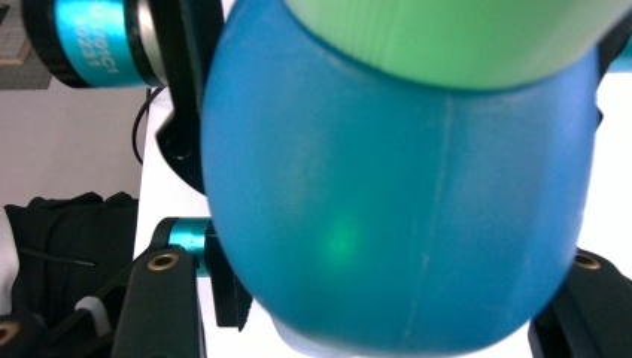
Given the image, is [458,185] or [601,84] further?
[601,84]

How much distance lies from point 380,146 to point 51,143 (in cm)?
135.9

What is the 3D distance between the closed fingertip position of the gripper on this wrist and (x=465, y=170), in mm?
67

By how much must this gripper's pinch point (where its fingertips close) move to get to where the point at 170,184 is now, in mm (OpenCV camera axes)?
(-132, -2, 162)

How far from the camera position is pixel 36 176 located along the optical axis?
1.017m

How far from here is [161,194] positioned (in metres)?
0.270

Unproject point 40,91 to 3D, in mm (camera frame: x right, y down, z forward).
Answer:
(-1000, -317, 1172)

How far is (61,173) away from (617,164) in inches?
51.30

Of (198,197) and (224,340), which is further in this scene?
(198,197)

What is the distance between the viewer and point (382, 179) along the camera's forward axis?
4.8cm

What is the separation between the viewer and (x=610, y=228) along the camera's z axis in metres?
0.261

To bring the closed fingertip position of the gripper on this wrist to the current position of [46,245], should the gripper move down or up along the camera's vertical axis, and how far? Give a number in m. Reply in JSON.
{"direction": "down", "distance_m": 0.069}

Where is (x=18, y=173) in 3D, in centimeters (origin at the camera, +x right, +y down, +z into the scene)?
(-94.3, -1.6, 102.3)

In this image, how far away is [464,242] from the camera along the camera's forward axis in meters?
0.050

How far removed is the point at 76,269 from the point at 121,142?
847mm

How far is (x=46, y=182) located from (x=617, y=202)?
132.2 cm

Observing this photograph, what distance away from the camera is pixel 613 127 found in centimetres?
30.9

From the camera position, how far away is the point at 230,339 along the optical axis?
220mm

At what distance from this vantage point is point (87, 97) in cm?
115.7

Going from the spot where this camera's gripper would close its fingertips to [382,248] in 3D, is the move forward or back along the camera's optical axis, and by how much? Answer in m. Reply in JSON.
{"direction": "back", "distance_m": 0.062}

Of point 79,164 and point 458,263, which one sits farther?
point 79,164

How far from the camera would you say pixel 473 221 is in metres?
0.049

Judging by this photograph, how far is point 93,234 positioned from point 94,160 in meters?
0.818

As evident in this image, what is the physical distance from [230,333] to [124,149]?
103.3 cm

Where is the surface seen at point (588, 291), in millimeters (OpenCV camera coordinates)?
(52, 22, 61)

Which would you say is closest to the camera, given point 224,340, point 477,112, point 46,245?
point 477,112

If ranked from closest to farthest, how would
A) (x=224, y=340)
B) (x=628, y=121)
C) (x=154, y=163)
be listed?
(x=224, y=340) → (x=154, y=163) → (x=628, y=121)
